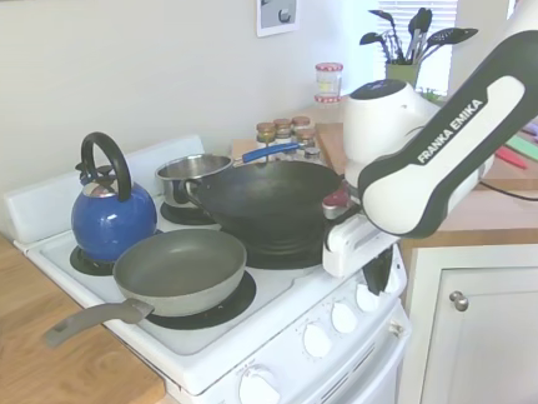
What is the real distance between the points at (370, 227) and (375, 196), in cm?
16.2
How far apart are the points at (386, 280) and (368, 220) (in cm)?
15.3
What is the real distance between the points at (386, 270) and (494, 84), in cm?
40.9
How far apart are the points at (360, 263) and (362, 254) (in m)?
0.01
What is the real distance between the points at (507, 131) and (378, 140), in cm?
18.6
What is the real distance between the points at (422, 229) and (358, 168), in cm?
14.7
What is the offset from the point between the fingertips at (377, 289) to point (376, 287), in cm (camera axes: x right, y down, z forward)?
-0.9, -0.8, -1.9
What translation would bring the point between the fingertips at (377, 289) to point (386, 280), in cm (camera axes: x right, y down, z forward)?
0.8, -1.7, -1.6
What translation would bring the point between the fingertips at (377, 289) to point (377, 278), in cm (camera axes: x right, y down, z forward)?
-1.2, -2.5, -3.4
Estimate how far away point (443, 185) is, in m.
0.48
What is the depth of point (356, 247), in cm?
67.8
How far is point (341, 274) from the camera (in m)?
0.68
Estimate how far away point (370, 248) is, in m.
0.69
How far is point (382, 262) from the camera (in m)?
0.74
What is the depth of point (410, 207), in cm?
50.3
